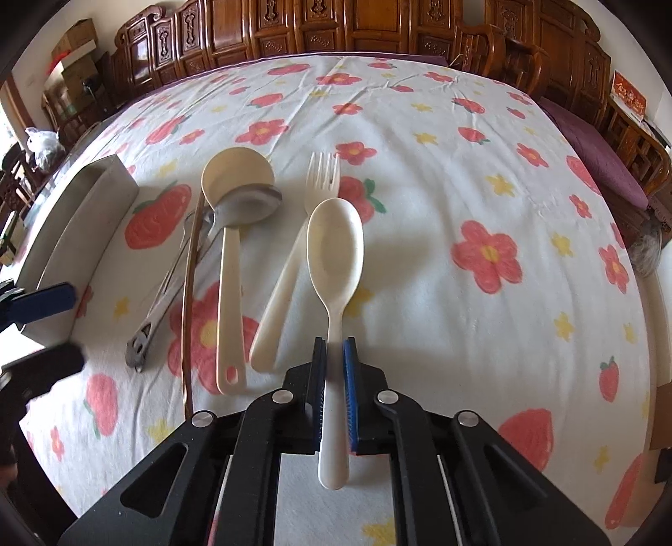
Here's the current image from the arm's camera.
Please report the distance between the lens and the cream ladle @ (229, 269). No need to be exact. 14 cm
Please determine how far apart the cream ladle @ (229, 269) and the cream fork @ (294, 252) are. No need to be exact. 4 cm
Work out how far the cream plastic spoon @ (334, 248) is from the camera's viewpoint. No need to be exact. 15 cm
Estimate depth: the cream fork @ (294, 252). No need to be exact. 16 cm
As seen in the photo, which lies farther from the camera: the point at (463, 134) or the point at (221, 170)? The point at (463, 134)
